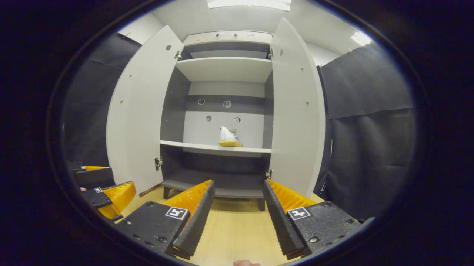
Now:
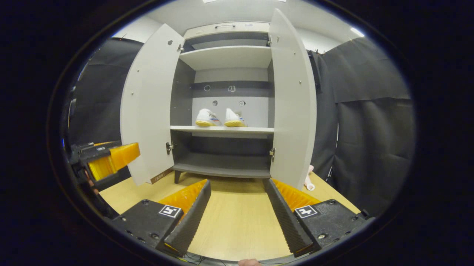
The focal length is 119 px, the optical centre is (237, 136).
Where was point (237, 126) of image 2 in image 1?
[232, 145]
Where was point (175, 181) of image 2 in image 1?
[164, 197]
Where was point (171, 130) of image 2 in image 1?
[161, 145]
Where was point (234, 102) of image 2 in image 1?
[229, 119]
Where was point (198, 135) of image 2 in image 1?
[189, 150]
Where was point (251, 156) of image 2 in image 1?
[244, 174]
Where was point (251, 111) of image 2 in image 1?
[245, 129]
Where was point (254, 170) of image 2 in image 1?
[249, 190]
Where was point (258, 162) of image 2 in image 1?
[252, 182]
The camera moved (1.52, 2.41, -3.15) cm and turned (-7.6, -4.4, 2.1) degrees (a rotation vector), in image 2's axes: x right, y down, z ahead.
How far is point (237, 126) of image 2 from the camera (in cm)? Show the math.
In image 1: (232, 145)
Lens distortion: small
Without the rotation = (232, 145) rotated by (7.6, 4.4, -2.1) degrees = (241, 129)
Disparity in x = 241 − 237 = 4 px, too small to triangulate
Depth by eye ≈ 46.1 cm
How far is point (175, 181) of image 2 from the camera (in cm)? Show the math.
In image 1: (164, 197)
Lens distortion: too large to triangulate
Depth by eye ≈ 50.5 cm
